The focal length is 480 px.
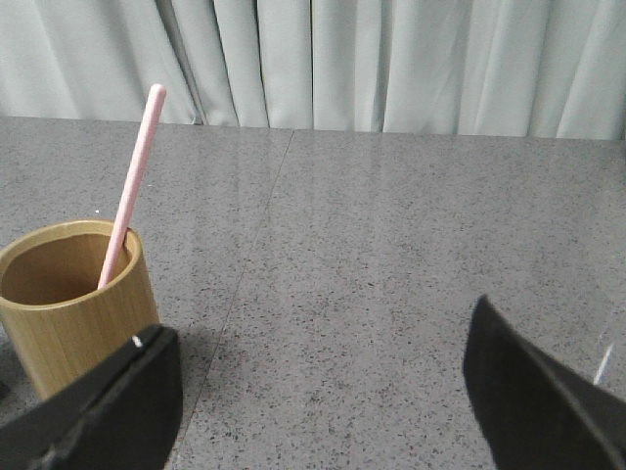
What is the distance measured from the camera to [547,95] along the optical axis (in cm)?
70.1

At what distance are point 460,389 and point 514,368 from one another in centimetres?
29.3

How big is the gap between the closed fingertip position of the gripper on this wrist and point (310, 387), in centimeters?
25.8

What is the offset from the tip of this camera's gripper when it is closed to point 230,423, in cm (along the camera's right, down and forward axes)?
(-5.8, 10.6, 21.8)

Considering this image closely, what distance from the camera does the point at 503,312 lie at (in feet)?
1.38

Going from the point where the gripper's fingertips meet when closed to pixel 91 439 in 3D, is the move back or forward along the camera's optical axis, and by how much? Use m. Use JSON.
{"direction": "back", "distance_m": 0.041}

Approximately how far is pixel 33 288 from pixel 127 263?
2.35 inches

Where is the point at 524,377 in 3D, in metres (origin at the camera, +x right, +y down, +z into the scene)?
(0.038, 0.027, 0.086)

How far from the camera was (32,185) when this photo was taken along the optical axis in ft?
2.01

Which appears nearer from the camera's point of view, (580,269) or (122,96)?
(580,269)

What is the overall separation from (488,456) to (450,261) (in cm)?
20.2

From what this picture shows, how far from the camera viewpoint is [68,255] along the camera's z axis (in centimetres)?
31.3

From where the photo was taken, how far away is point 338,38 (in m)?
0.69

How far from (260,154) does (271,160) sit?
0.087 feet

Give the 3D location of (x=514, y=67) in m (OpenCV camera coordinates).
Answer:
(0.283, -0.217, 0.673)

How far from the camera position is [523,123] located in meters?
0.72

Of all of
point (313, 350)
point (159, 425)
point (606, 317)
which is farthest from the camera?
point (606, 317)

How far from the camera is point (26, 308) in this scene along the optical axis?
0.809 feet

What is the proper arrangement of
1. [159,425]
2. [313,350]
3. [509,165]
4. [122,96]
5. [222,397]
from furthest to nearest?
[122,96]
[509,165]
[313,350]
[222,397]
[159,425]

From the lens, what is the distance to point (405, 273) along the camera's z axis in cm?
46.6

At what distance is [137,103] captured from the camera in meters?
0.78

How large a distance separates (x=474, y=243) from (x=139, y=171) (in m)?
0.36

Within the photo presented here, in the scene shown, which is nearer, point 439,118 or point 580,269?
point 580,269

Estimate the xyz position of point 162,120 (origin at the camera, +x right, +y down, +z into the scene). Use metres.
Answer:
(-0.237, -0.166, 0.781)

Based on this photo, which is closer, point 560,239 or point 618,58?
point 560,239

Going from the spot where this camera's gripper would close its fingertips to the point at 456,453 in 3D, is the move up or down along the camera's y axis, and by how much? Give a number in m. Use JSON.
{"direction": "down", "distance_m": 0.117}

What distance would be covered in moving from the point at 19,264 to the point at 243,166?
1.266ft
